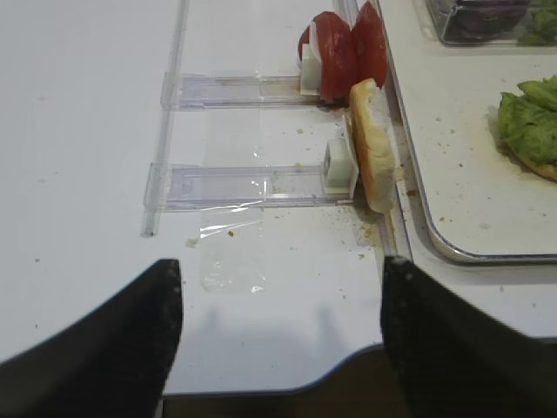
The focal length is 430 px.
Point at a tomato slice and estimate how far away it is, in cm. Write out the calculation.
Pixel: (368, 38)
Edges: (354, 46), (385, 42)
Apparent size = sqrt((385 - 354)^2 + (46 - 42)^2) = 31 px
Actual size ≈ 2.5 cm
Depth = focal length * actual size / apparent size = 430 * 2.5 / 31 = 34.7 cm
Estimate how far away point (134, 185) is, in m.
0.327
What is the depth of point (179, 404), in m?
0.252
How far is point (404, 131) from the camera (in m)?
0.356
